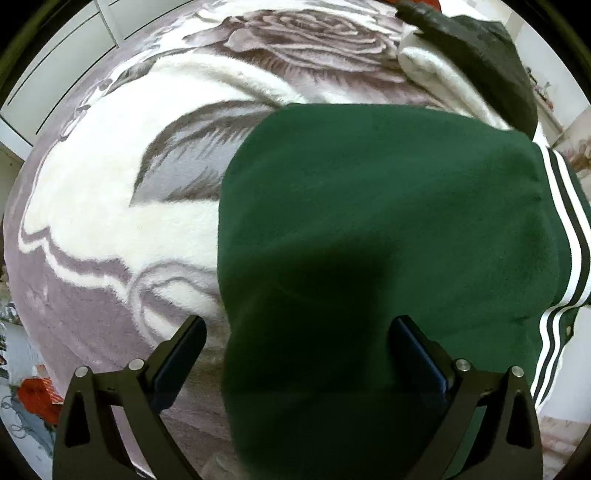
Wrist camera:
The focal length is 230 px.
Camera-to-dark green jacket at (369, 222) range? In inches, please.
4.5 in.

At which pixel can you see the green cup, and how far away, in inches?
Can't see any green cup.

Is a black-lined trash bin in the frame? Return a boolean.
False

